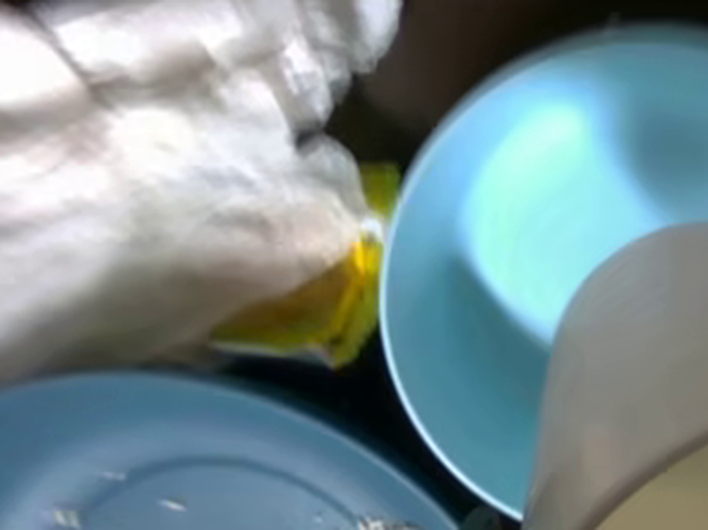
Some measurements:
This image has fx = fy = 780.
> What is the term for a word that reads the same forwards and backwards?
Such a word is called a palindrome.
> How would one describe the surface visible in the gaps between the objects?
The surface visible between the objects is very dark, almost black.
> Which one is less deep in the scene, the napkin at (109, 147) or the dark blue plate at (13, 507)? Answer in JSON.
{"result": "napkin"}
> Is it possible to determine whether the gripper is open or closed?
No, the photo does not show enough of the gripper to determine whether it is open or closed.
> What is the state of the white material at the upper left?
Crumpled
> camera to the yellow-green wrapper at (310, 303) distance pls
Give it in centimetres. Answer in JSON.
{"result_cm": 21.3}
